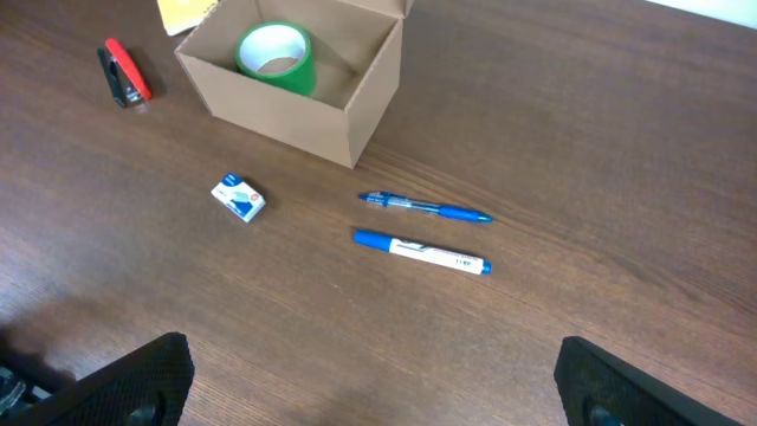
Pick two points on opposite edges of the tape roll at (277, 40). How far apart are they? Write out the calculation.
Real span: about 9.3 cm
Edge pixels: (240, 40), (314, 65)
Apparent span = sqrt((314 - 240)^2 + (65 - 40)^2) = 78 px
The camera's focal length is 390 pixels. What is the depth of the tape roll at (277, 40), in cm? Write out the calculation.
Depth = focal length * real span / apparent span = 390 * 9.3 / 78 = 46.5 cm
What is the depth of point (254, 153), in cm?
45.0
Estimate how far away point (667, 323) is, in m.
0.36
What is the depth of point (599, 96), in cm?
47.8
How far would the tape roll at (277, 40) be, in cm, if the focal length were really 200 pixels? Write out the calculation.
Depth = focal length * real span / apparent span = 200 * 9.3 / 78 = 23.8 cm
